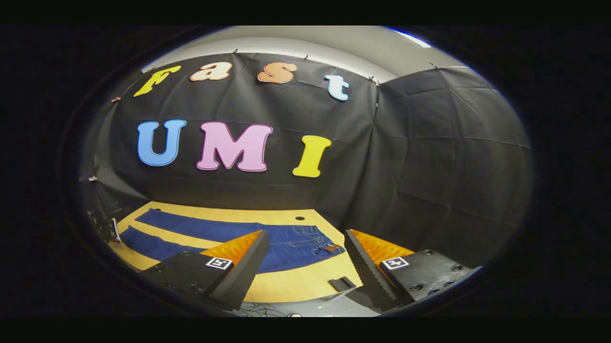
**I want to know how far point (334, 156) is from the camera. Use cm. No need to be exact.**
89cm

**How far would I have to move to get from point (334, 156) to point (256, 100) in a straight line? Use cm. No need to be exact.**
56cm

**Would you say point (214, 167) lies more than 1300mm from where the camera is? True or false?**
false

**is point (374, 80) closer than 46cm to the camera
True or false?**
false

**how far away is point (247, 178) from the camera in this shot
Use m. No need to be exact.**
0.74m

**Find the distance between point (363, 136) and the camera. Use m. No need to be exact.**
0.92m

